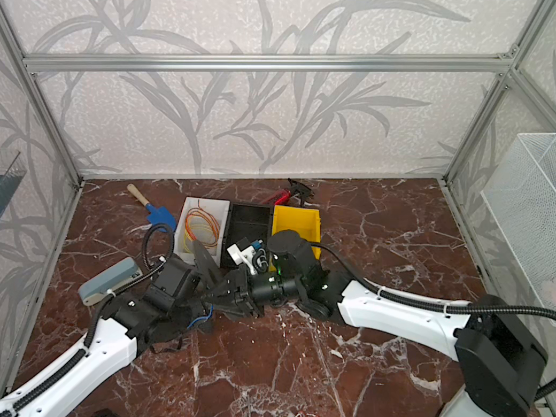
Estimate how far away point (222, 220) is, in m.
1.038
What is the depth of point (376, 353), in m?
0.887
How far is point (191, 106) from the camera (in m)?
1.087
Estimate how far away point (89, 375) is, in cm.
48.9
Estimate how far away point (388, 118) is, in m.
1.126
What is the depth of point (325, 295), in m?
0.619
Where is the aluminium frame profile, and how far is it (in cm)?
(462, 64), 96.2 cm
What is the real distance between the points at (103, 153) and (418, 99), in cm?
93.0
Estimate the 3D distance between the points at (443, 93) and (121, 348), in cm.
101.4
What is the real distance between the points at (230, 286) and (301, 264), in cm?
14.4
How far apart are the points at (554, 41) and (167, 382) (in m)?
1.129
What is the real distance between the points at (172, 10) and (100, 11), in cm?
16.4
